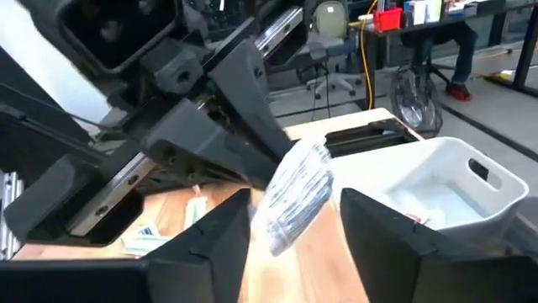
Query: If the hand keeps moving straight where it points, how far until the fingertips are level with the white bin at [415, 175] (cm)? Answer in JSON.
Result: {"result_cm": 27.7}
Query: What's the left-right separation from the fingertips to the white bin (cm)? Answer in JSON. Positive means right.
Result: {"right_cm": 20.4}
